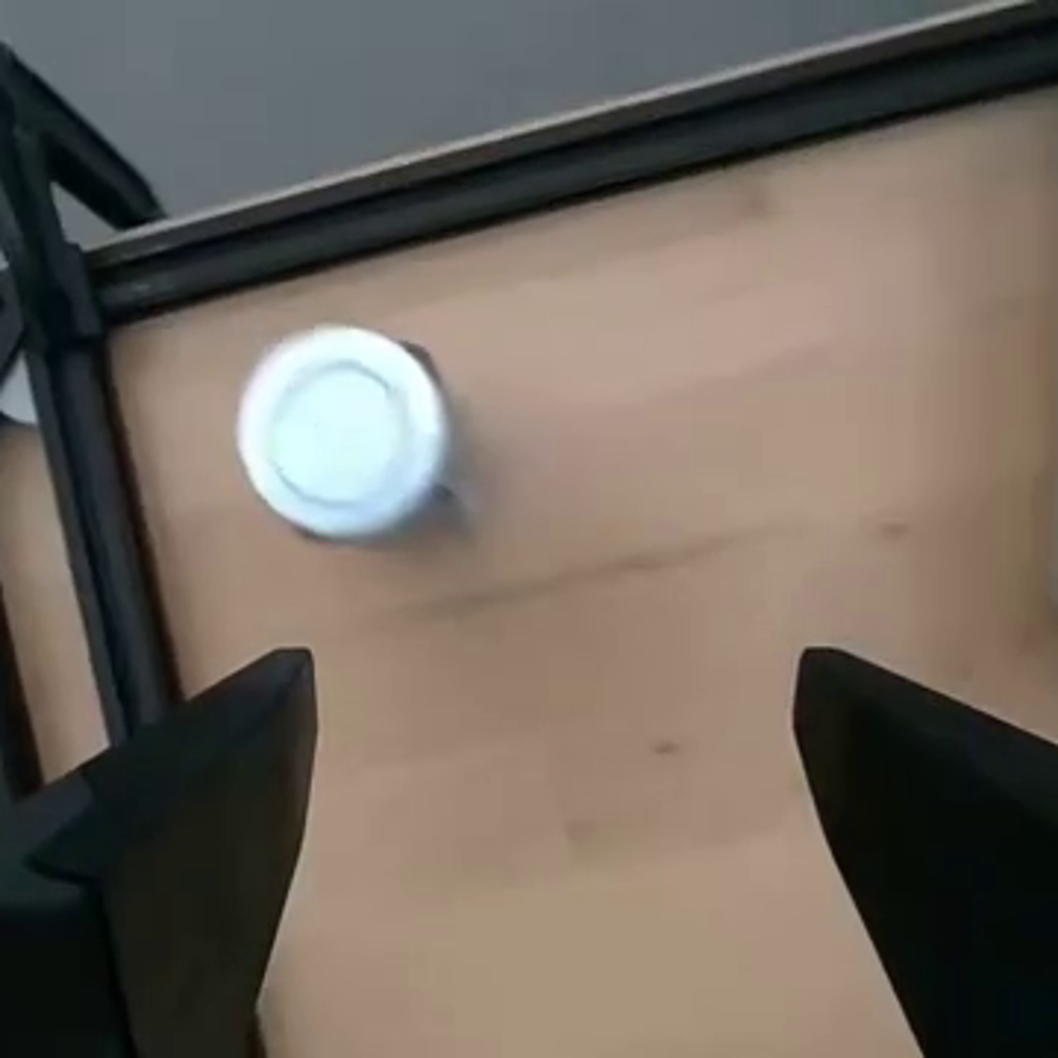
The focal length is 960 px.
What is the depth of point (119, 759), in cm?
7.8
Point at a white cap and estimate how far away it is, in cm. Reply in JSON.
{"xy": [342, 407], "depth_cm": 20.1}
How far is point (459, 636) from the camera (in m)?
0.305
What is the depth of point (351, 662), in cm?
30.8
